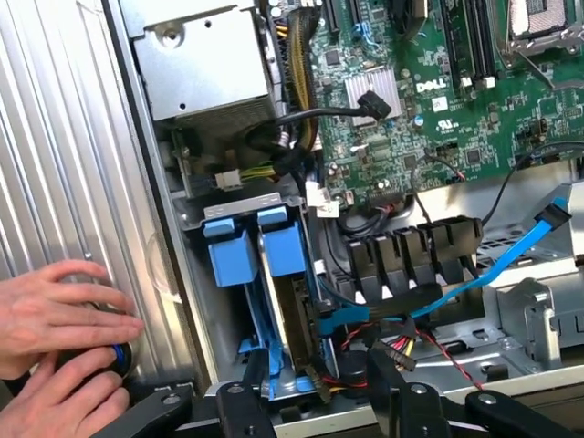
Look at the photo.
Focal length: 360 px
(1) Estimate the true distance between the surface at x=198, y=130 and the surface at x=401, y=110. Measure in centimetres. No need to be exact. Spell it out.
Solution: Nineteen centimetres.
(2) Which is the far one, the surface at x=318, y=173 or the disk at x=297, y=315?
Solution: The surface at x=318, y=173.
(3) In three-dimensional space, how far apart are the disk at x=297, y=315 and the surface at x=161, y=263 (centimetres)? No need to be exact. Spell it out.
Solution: Twenty-one centimetres.
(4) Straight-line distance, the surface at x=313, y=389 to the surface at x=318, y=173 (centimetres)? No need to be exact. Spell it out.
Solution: Sixteen centimetres.
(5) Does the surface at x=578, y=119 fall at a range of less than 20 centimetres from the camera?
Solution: No.
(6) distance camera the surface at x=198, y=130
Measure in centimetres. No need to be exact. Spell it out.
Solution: Twenty-three centimetres.
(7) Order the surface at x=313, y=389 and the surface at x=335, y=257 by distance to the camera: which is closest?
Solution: The surface at x=313, y=389.
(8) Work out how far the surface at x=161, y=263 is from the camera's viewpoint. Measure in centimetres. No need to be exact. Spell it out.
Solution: Thirty-eight centimetres.
